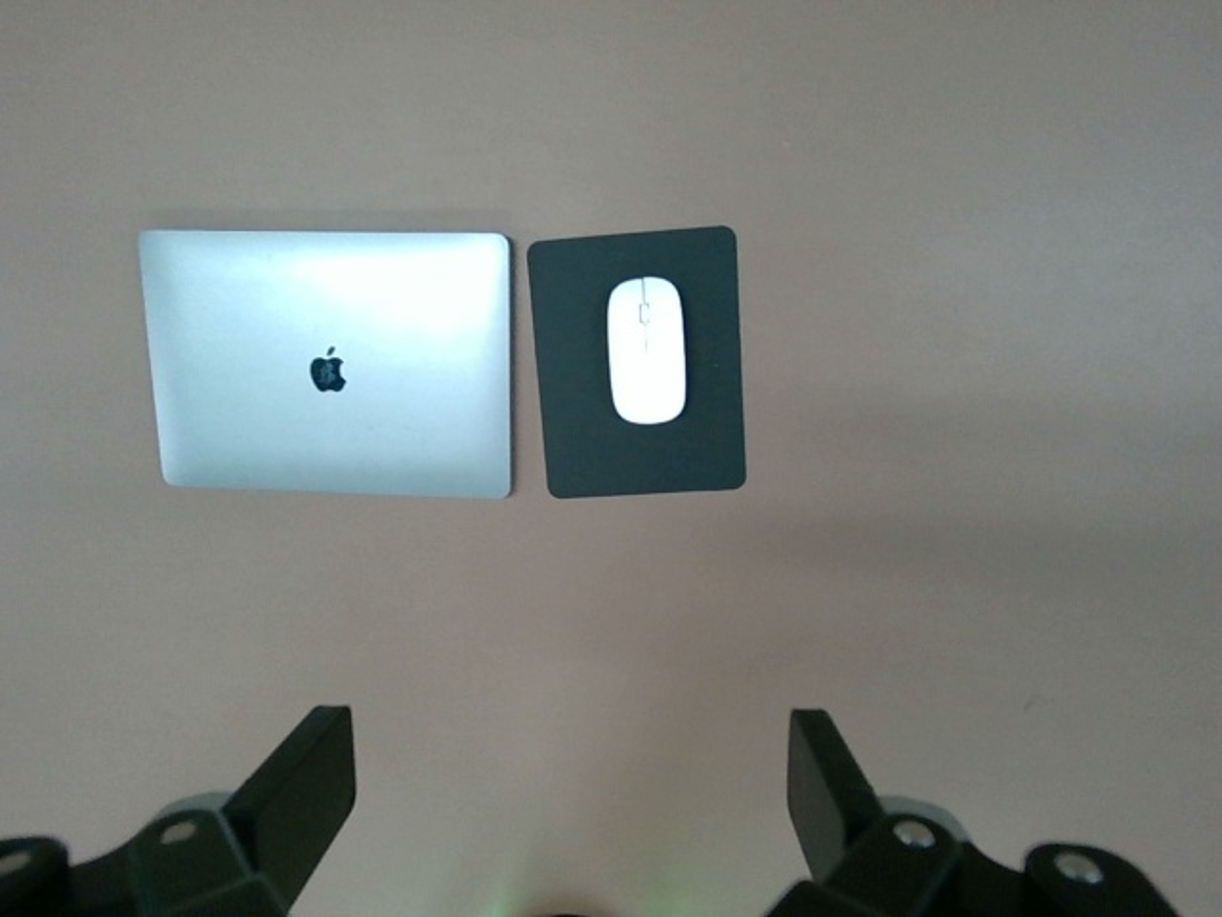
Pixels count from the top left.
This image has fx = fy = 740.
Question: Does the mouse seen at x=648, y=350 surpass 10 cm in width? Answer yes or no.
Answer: no

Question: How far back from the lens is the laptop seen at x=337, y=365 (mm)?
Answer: I'd estimate 602 mm.

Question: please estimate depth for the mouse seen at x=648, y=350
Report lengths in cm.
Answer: Its depth is about 57.8 cm.

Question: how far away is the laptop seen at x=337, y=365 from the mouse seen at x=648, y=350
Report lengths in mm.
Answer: ~254 mm

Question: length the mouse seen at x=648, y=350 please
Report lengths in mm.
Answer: Maybe 114 mm.

